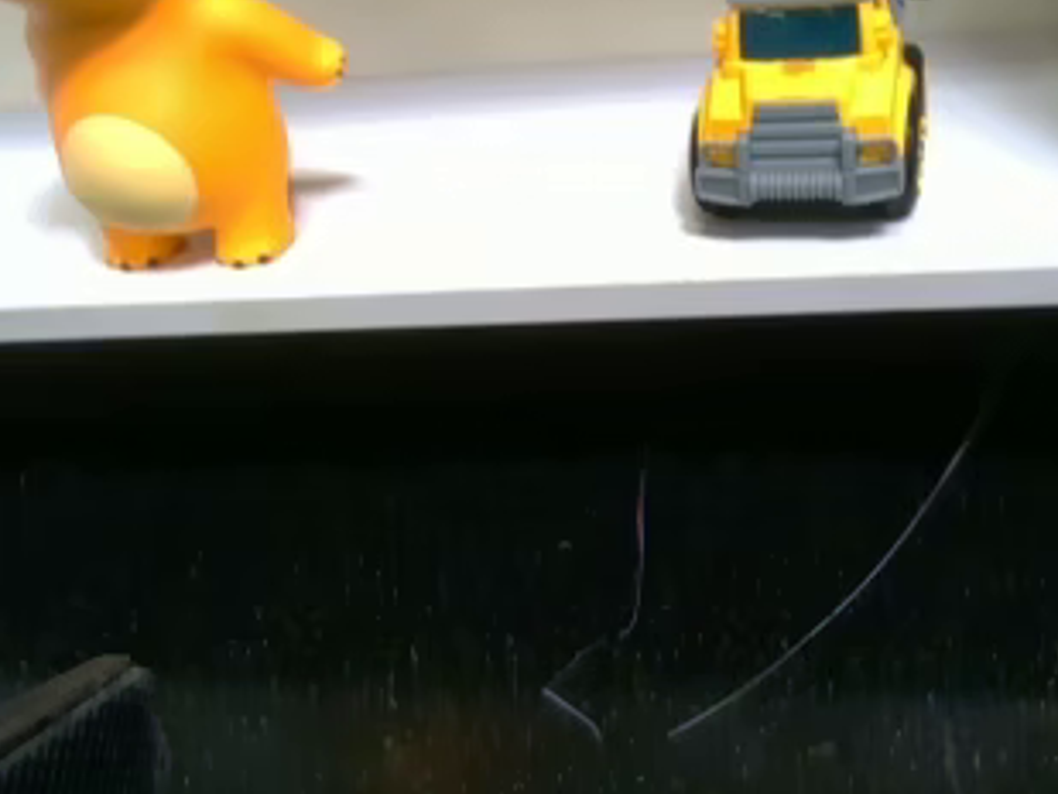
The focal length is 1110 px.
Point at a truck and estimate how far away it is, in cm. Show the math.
Position in the image: (806, 77)
Edges: (713, 55), (921, 70)
Apparent size = sqrt((921 - 713)^2 + (70 - 55)^2) = 209 px
True size ≈ 5.6 cm
Distance from the camera = focal length * true size / apparent size = 1110 * 5.6 / 209 = 29.7 cm
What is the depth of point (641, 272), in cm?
30.5
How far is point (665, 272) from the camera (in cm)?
30.3
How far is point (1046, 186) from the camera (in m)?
0.319
